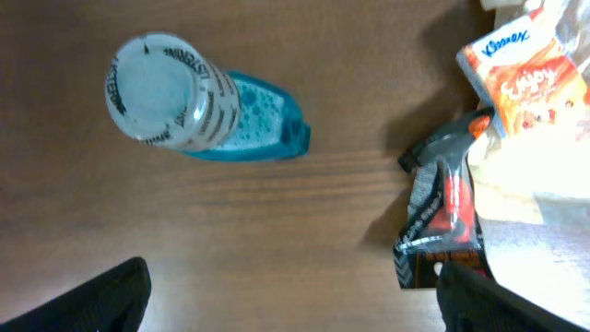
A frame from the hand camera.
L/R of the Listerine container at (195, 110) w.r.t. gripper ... Left.
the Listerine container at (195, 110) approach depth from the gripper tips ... 0.3 in.
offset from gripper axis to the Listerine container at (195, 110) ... 1.0 in to the left, 2.0 in up.
